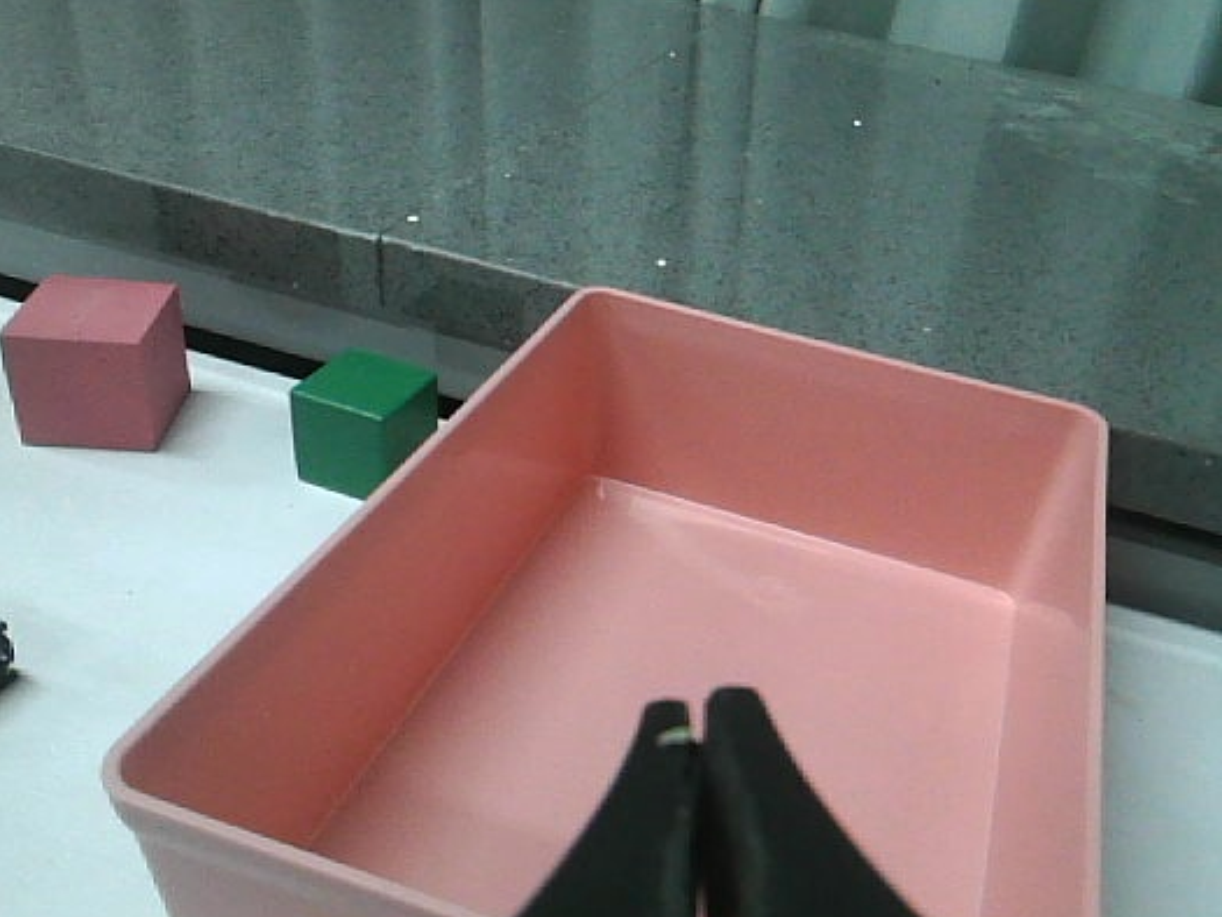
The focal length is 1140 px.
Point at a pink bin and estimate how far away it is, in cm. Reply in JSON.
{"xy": [1018, 438], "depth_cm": 49.1}
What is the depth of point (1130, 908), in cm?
39.6
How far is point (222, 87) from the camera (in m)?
0.71
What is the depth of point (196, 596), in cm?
47.2
